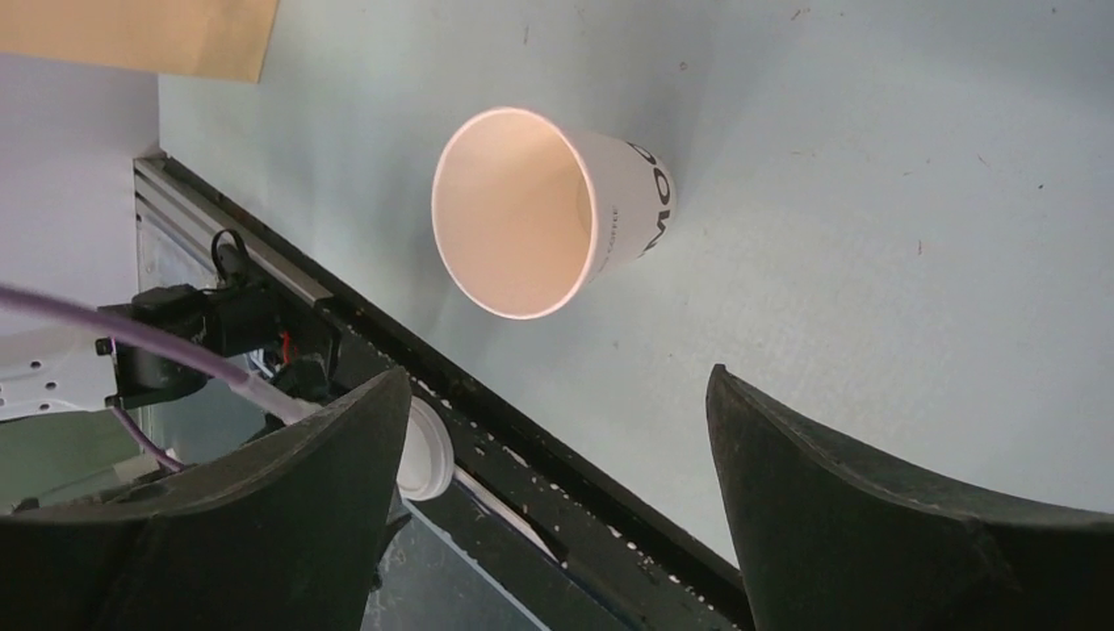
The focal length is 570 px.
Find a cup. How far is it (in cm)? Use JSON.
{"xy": [555, 197], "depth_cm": 31.7}
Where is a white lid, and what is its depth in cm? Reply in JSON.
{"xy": [427, 466], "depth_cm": 46.4}
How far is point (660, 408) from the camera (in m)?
0.346
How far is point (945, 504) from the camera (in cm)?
6.5
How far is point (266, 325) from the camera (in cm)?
53.6
